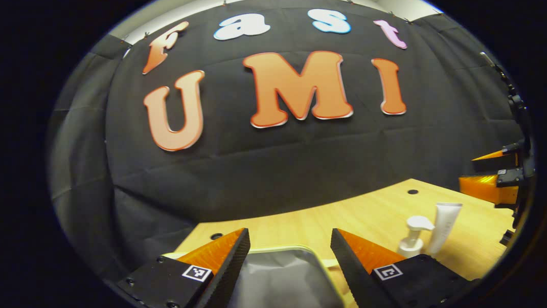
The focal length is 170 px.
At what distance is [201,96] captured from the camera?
55.3 cm

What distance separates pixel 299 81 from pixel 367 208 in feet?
1.990

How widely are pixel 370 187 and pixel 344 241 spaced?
27.00 inches

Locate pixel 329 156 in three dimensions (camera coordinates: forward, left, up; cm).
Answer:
(62.5, -22.5, -1.1)

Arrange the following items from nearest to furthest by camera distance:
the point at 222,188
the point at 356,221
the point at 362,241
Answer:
1. the point at 362,241
2. the point at 356,221
3. the point at 222,188

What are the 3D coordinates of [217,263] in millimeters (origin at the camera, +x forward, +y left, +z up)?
(76, 37, -75)

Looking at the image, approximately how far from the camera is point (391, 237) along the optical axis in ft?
1.037

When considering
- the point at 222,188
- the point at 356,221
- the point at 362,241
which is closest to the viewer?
the point at 362,241

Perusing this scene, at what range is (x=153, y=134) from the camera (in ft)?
1.856

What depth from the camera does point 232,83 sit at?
54.9cm

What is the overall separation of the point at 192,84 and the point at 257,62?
0.265 m

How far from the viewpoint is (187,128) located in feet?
1.877

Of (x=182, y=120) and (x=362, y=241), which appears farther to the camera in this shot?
(x=182, y=120)

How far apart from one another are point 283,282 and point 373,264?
1.101 feet

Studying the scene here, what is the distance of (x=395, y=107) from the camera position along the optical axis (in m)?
0.565

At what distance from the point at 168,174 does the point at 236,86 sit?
50.3cm

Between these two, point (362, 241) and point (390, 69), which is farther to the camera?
point (390, 69)

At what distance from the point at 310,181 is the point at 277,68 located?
521mm

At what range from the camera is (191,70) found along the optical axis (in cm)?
52.7

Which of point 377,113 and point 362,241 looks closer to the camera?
point 362,241

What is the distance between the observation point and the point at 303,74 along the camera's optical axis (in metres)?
0.538

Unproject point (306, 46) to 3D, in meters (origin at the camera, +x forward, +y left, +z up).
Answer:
(0.526, -0.119, 0.503)

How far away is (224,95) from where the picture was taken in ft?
1.825
